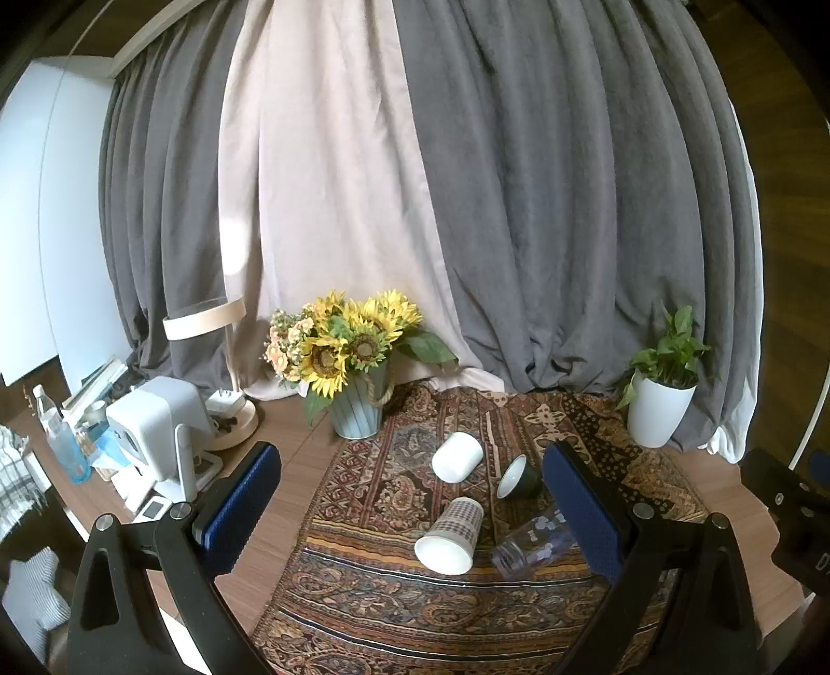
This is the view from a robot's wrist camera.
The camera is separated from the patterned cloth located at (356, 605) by 28.6 cm.
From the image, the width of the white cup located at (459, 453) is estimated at 8.6 cm.
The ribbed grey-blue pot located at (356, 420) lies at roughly 58.1 cm from the camera.
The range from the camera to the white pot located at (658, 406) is 44.8 cm.
